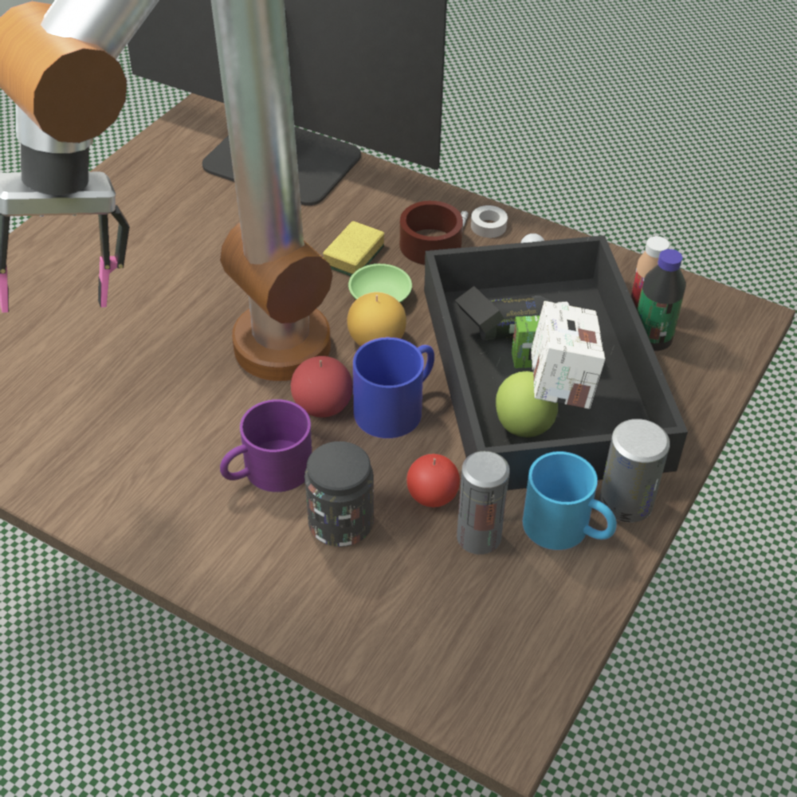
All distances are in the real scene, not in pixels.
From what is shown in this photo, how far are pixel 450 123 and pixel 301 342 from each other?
1.975 meters

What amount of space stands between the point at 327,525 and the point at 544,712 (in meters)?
0.325

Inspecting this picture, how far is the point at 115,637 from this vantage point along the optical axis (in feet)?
7.524

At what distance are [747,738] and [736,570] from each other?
36.7 cm

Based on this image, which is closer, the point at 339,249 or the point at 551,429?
the point at 551,429

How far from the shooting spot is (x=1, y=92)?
354.0 centimetres

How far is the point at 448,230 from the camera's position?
1.850 metres

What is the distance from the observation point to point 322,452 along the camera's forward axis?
1408 mm

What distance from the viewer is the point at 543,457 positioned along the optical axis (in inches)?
56.58

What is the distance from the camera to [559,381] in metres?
1.470

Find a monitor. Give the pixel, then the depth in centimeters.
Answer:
(335, 76), 180.4 centimeters

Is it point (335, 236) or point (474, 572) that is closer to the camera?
point (474, 572)

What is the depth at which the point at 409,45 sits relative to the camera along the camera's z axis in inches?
67.13

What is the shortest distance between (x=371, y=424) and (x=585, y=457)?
0.274m

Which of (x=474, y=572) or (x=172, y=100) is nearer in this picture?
(x=474, y=572)

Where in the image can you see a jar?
[339,493]

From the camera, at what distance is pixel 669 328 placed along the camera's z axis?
1.660 metres

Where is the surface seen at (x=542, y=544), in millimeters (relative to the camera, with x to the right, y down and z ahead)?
(172, 174, 1453)

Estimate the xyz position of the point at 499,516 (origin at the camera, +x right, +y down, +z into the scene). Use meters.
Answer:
(0.116, 0.136, 1.401)
